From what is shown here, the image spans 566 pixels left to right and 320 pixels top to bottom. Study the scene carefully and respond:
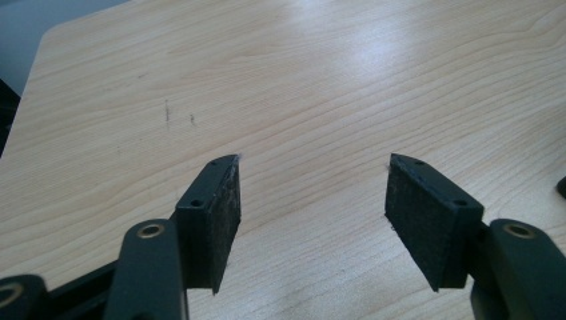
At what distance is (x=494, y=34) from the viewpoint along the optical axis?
24.6cm

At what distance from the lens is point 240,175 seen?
0.201 meters

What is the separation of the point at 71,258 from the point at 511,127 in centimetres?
29.7

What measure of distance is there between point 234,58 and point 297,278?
0.219 m

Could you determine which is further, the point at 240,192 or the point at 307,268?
the point at 240,192

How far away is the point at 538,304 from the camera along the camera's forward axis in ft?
0.156

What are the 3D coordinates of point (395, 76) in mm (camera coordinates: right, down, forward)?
(91, -68, 235)

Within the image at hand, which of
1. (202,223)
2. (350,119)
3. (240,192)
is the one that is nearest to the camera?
(202,223)

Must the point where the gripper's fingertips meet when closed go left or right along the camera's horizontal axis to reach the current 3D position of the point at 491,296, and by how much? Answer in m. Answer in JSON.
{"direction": "right", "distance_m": 0.035}

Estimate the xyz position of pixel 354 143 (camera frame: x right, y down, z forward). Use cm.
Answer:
(4.9, -1.2, 20.2)

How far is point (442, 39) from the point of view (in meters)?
0.253

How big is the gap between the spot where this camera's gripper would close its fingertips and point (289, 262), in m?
0.068

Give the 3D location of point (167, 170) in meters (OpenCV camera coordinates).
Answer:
(-0.086, 0.008, 0.214)

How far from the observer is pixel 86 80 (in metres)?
0.307

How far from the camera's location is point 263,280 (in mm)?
156

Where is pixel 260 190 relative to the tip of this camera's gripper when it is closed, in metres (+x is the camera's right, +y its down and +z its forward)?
(-0.024, 0.012, 0.078)

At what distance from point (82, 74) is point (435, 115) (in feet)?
1.166

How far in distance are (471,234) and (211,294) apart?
13.4 cm

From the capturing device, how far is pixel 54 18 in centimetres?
108.2

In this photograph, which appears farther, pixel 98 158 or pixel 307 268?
pixel 98 158

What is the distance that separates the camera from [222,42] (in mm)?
309

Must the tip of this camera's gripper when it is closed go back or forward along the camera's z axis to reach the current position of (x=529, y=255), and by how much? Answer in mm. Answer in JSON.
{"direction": "back", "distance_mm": 57}

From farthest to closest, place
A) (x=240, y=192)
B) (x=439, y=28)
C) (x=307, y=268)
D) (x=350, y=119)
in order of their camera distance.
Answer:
1. (x=439, y=28)
2. (x=350, y=119)
3. (x=240, y=192)
4. (x=307, y=268)

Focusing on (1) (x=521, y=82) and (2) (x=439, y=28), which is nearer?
(1) (x=521, y=82)

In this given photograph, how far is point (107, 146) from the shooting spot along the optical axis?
0.240 meters

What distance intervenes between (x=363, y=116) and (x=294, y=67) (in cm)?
8.7

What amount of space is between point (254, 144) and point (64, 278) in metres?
0.145
